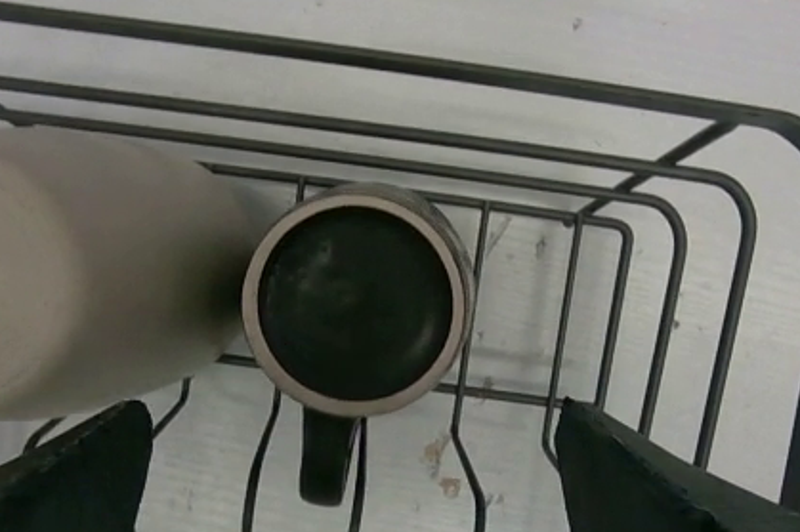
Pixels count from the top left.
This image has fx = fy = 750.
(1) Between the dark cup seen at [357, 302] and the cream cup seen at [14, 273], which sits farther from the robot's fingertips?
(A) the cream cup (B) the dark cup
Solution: A
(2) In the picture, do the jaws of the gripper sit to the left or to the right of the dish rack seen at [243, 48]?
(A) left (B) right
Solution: B
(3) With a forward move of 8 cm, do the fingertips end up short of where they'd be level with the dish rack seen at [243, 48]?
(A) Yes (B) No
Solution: B
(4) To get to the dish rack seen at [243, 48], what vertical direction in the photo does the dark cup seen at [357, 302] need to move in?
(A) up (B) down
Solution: A
